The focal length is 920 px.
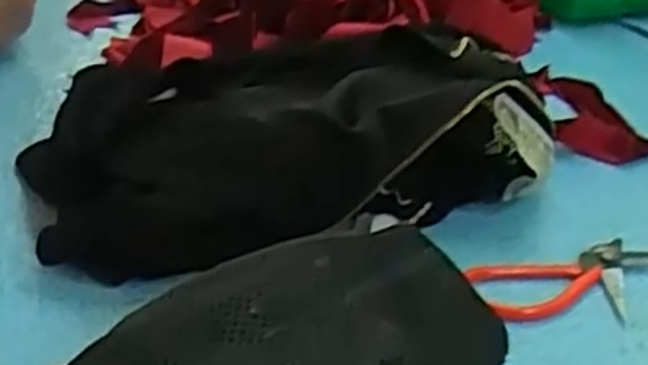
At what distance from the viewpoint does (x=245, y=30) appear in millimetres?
762

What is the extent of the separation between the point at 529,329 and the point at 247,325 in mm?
210

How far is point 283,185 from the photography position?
1.816 ft

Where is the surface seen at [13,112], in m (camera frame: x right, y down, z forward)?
(-0.245, -0.056, 0.713)

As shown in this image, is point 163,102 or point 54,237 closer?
point 54,237

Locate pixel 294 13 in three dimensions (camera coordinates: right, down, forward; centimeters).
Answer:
(-2.4, -13.7, 74.0)

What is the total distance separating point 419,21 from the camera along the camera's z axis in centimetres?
64.6

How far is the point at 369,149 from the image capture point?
0.56 metres

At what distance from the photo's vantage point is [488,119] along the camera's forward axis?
57.7cm

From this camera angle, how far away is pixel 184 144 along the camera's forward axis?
0.55 m

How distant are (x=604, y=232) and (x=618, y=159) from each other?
0.11 metres

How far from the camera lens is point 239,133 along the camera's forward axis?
1.836ft

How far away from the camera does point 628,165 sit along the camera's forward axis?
2.274 feet

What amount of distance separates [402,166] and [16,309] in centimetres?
24.2

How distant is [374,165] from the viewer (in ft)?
1.84

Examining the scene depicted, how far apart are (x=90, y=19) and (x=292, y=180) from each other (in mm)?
401

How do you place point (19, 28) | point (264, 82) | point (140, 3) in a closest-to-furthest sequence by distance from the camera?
point (264, 82) → point (19, 28) → point (140, 3)

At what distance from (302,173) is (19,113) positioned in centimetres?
27.6

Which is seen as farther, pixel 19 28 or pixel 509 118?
pixel 19 28

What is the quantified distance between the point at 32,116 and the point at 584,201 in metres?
0.41

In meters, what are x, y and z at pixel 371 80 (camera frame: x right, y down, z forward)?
(0.030, -0.065, 0.585)

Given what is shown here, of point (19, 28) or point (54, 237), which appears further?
point (19, 28)

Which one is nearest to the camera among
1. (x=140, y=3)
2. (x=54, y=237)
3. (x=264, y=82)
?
(x=54, y=237)
